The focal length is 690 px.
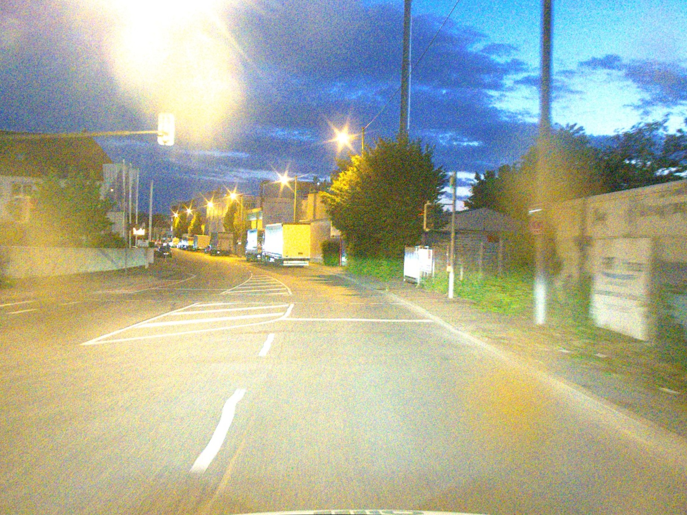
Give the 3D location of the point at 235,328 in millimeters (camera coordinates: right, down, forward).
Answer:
(-2363, 1475, 15064)

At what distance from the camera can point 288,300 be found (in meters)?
25.2

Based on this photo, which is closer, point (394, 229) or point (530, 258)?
point (530, 258)

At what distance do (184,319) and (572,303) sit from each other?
8.98m

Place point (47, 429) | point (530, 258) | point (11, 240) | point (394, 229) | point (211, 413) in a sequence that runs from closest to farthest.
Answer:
1. point (47, 429)
2. point (211, 413)
3. point (530, 258)
4. point (11, 240)
5. point (394, 229)

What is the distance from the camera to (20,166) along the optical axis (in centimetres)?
6484

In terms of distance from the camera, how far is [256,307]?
2148 cm

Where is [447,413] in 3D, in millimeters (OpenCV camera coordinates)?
(1048, 1506, 7039)

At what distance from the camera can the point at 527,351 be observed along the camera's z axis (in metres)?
11.2

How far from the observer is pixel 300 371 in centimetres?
958

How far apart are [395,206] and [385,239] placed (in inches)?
108

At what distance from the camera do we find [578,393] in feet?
26.2

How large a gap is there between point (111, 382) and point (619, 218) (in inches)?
390

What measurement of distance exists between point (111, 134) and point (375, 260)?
23.2 metres

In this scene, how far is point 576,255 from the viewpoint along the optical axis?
51.4ft

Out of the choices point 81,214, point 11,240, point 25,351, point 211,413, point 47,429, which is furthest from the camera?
point 81,214

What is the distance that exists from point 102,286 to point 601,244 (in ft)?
74.5

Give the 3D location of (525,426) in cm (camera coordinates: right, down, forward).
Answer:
(171, 151, 655)

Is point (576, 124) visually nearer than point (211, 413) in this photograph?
No

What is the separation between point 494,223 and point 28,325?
31.9m

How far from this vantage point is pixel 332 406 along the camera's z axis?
7306 millimetres

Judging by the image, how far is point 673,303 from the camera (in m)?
11.5

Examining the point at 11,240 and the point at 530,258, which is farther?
the point at 11,240
